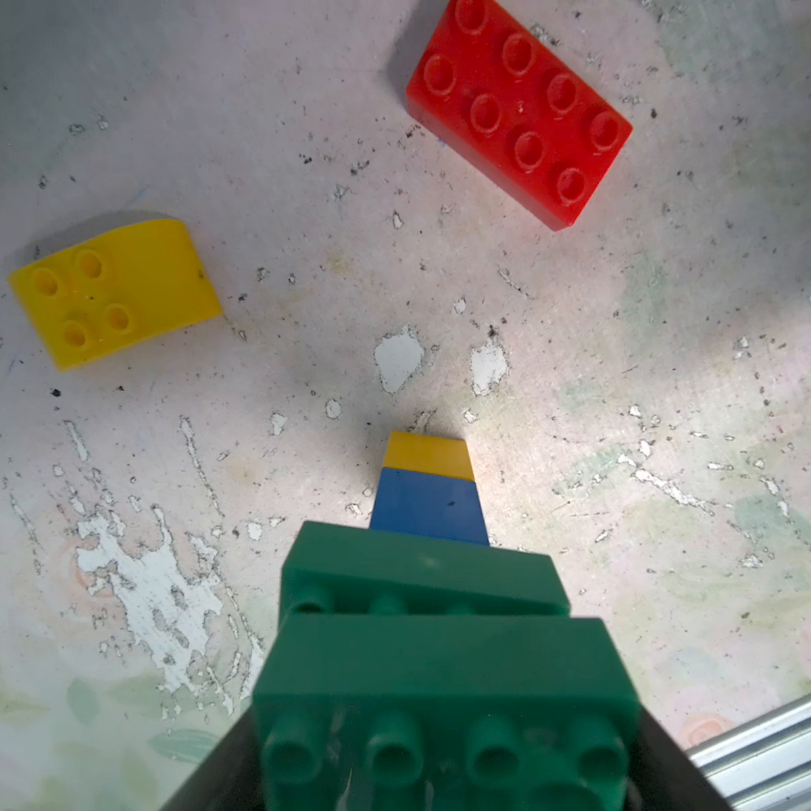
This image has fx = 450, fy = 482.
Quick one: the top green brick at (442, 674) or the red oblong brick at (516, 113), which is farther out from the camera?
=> the red oblong brick
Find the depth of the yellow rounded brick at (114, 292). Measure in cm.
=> roughly 14.9 cm
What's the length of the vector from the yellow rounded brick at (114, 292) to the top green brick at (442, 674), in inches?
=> roughly 6.1 in
